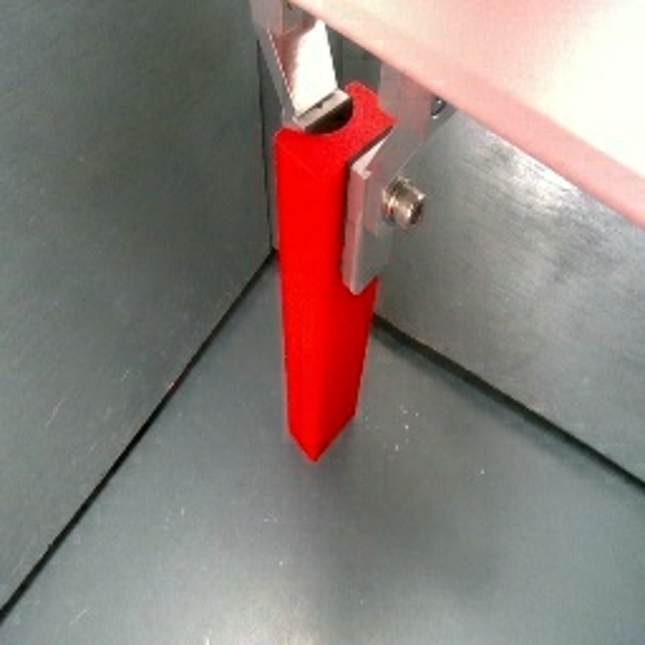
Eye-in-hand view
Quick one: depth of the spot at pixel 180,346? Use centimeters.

approx. 25.0 centimeters

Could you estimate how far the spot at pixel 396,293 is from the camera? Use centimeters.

approx. 26.3 centimeters

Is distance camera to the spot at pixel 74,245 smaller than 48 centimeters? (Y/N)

Y

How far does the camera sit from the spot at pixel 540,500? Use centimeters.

approx. 22.1 centimeters

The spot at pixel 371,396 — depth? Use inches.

approx. 9.9 inches

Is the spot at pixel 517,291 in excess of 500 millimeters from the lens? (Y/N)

N

